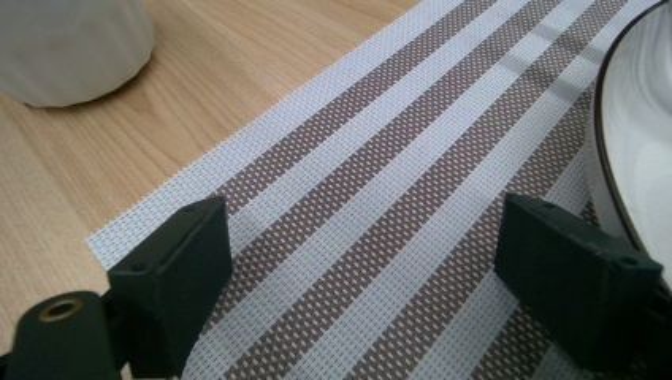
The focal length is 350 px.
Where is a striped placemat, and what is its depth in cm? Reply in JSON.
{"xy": [379, 197], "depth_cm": 11.3}
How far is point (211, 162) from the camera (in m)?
0.119
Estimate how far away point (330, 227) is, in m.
0.108
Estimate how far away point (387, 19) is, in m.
0.159
